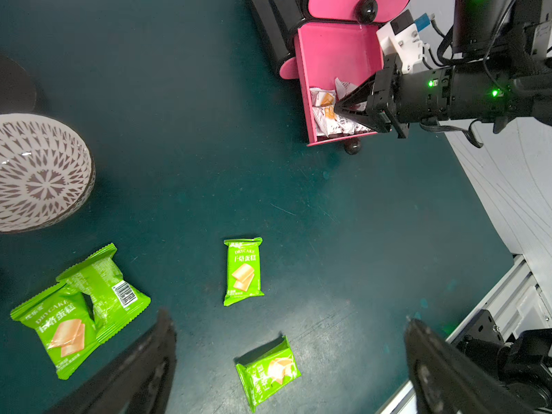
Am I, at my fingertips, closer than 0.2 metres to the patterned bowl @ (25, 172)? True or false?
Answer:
false
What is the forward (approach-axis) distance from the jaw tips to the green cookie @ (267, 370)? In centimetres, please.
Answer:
about 10.2 centimetres
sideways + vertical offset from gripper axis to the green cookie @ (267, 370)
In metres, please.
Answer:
left: 0.029 metres, then down: 0.214 metres
